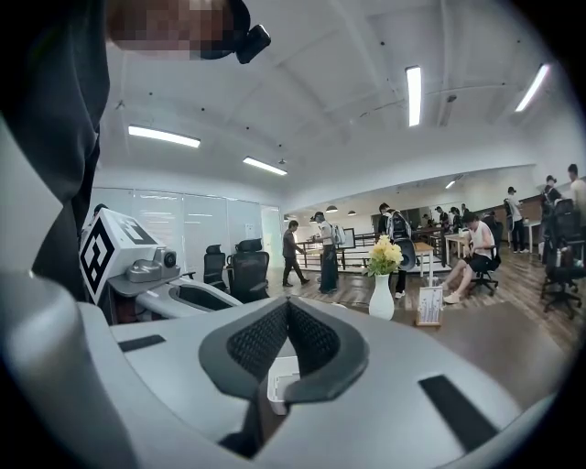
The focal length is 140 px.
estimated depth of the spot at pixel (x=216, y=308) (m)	0.14
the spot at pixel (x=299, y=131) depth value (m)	2.93
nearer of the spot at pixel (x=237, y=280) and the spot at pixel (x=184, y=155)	spot at pixel (x=237, y=280)
